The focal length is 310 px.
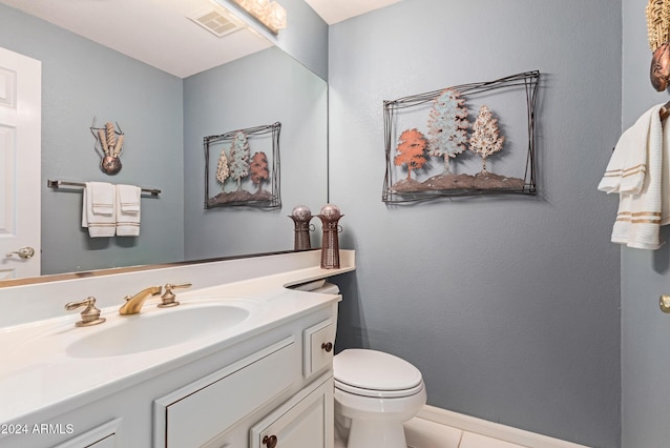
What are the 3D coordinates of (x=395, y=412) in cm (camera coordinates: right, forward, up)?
(23, 119, -72)

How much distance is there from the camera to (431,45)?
166cm

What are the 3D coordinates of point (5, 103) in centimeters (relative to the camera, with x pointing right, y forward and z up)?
(-76, 72, 28)

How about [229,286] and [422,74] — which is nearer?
[229,286]

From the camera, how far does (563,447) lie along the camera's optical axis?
1384mm

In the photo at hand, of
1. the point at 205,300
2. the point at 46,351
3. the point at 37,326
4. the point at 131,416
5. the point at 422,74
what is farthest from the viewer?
the point at 422,74

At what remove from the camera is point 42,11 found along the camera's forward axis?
2.63 ft

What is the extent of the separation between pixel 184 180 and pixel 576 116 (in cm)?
165

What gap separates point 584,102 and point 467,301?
1.03 meters

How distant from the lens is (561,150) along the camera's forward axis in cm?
138

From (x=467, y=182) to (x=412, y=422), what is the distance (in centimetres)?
129

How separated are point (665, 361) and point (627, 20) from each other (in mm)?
1263

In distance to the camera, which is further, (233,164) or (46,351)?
(233,164)

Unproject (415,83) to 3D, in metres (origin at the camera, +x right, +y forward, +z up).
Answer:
(0.44, 1.70, 0.77)

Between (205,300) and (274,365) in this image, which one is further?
(205,300)

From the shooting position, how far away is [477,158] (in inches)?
60.1

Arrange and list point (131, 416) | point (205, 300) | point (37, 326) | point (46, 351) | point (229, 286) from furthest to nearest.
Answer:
point (229, 286) > point (205, 300) > point (37, 326) > point (46, 351) > point (131, 416)

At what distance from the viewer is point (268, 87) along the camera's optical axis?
154 cm

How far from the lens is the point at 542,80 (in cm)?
141

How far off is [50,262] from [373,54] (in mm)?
1778

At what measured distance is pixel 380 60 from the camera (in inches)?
70.9

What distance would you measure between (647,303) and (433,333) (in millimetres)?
872

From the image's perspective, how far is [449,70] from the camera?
1608 millimetres
